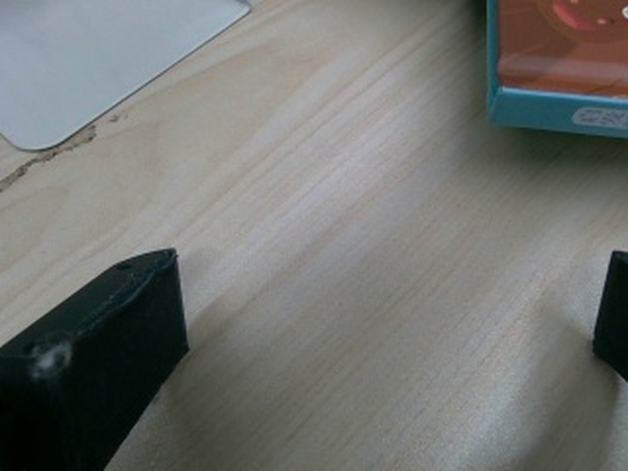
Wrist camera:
In camera coordinates, the spot at pixel (63,44) has a depth of 146 millimetres.
In the real scene, the spot at pixel (83,283) and the spot at pixel (332,85) are separated by 87 millimetres, point to point.
The z-distance from the camera to the spot at pixel (352,256) is 104 millimetres.
